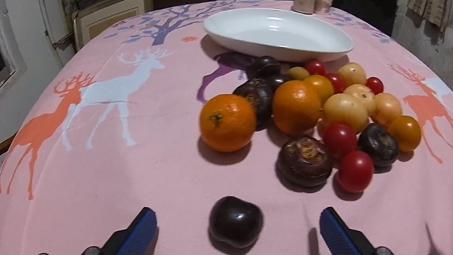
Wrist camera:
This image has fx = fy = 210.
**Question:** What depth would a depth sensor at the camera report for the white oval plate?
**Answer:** 33.2 centimeters, roughly.

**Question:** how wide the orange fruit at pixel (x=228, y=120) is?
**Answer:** About 4.2 centimeters.

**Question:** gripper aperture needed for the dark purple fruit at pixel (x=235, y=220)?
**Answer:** About 3.0 centimeters.

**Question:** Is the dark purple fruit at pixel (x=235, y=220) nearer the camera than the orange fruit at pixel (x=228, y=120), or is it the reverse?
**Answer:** It's the dark purple fruit.

